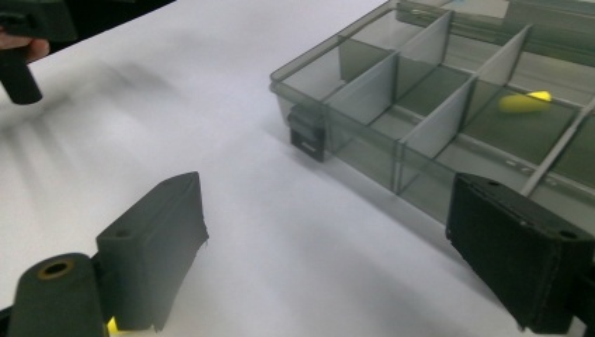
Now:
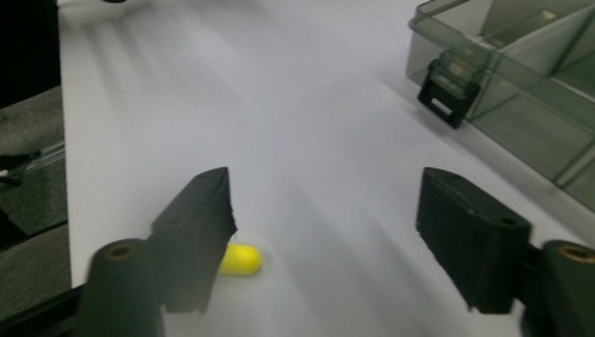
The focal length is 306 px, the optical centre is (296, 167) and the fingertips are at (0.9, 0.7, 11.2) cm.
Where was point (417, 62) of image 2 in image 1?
[286, 114]
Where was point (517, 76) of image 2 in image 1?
[341, 120]
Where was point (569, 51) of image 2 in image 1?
[397, 86]
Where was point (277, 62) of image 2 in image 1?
[182, 132]
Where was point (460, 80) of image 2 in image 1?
[309, 127]
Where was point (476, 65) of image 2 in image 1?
[315, 115]
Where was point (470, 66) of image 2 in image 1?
[312, 116]
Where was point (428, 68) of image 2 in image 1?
[288, 120]
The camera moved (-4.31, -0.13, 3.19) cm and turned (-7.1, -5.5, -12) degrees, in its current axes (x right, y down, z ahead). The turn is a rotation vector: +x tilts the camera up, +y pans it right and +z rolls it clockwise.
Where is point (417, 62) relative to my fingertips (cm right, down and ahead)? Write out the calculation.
Same point in image 1: (286, 114)
Lens distortion: small
With the camera's turn undone = (286, 114) rotated by (7.1, 5.5, 12) degrees = (331, 76)
Shift in x = 331 - 417 = -86 px
Pixels from centre = 331 - 296 = 35 px
Depth = (focal length * move right - pixels from centre * move ahead) / shift = (306 * (-4.31) - 35 * 3.19) / (-86) = (-1318.86 - 111.65) / (-86) = -1430.51 / (-86) = 16.6 cm
Right of the camera = (x - centre x) * depth / focal length = (417 - 296) * 16.6 / 306 = 6.6 cm
Down from the camera = (y - centre y) * depth / focal length = (62 - 167) * 16.6 / 306 = -5.7 cm
From the fingertips = (right, down, depth) - fingertips = (6.6, -5.7, 16.6) - (0.9, 0.7, 11.2) = (5.7, -6.4, 5.4) cm
Would the fingertips close on that exact spot? no
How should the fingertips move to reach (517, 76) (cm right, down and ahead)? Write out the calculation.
Same point in image 1: (341, 120)
Lens distortion: small
With the camera's turn undone = (341, 120) rotated by (7.1, 5.5, 12) degrees = (386, 93)
Shift in x = 386 - 517 = -131 px
Pixels from centre = 386 - 296 = 90 px
Depth = (focal length * move right - pixels from centre * move ahead) / shift = (306 * (-4.31) - 90 * 3.19) / (-131) = (-1318.86 - 287.1) / (-131) = -1605.96 / (-131) = 12.3 cm
Right of the camera = (x - centre x) * depth / focal length = (517 - 296) * 12.3 / 306 = 8.9 cm
Down from the camera = (y - centre y) * depth / focal length = (76 - 167) * 12.3 / 306 = -3.7 cm
From the fingertips = (right, down, depth) - fingertips = (8.9, -3.7, 12.3) - (0.9, 0.7, 11.2) = (8.0, -4.4, 1.1) cm
Would the fingertips close on that exact spot? no
